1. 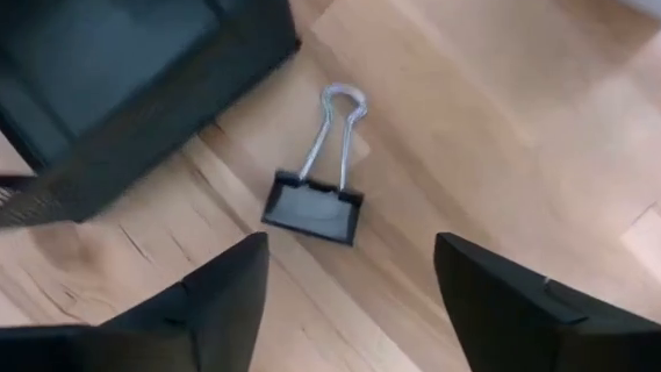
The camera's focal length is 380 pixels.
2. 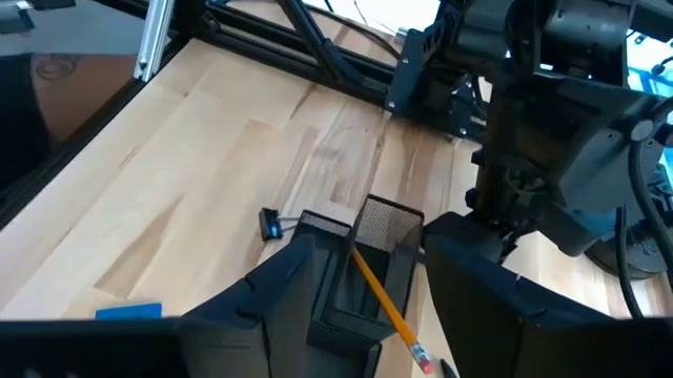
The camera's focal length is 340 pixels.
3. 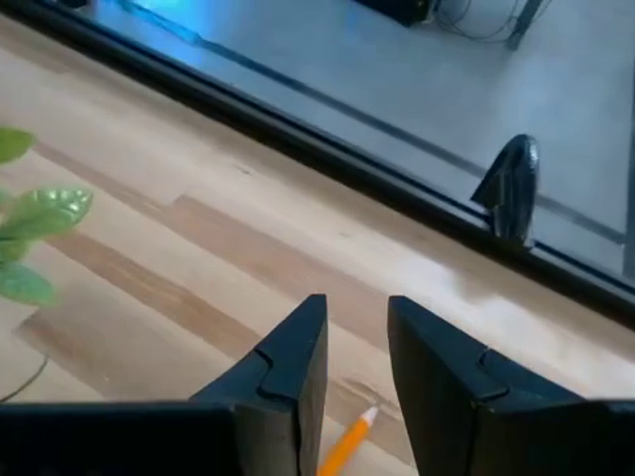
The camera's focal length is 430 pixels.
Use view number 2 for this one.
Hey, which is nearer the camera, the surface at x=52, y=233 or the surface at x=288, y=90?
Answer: The closer one is the surface at x=52, y=233.
